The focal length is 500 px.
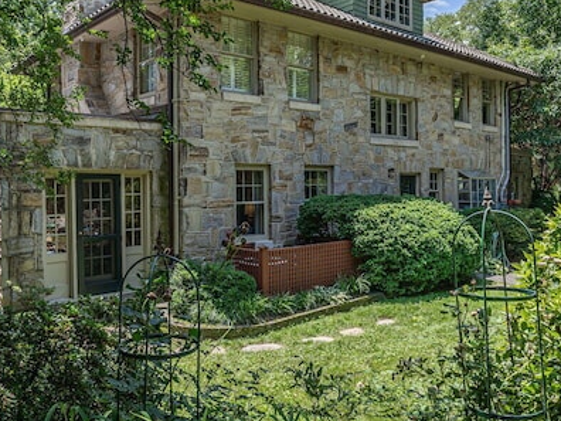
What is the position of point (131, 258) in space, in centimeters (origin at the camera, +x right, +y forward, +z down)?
(-269, 881, 86)

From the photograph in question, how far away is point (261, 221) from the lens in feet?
32.8

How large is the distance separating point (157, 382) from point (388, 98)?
10882 mm

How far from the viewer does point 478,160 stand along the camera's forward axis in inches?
590

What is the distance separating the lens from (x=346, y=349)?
20.4ft

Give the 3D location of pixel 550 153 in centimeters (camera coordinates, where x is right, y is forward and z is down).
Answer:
(967, 1843, -207)

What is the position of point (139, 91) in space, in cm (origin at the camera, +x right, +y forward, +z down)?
(-286, 980, -241)

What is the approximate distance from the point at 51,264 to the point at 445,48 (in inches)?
405

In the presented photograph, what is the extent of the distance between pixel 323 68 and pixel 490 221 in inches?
217

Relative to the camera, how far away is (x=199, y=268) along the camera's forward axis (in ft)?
25.4

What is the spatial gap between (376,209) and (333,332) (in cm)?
336

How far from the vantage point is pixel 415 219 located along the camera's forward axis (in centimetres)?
972

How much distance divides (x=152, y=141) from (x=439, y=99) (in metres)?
8.49

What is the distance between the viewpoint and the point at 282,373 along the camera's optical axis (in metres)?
5.33

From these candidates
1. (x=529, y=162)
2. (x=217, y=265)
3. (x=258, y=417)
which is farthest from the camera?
(x=529, y=162)

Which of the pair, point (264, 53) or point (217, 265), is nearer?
point (217, 265)

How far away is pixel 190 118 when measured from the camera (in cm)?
867

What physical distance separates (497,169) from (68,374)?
607 inches

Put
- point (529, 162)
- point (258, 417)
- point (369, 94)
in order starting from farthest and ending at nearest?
1. point (529, 162)
2. point (369, 94)
3. point (258, 417)

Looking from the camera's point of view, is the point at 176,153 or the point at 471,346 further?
the point at 176,153

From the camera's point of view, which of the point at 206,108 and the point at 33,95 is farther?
the point at 206,108

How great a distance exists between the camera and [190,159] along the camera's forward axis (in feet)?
28.4

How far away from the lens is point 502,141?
16.0 m
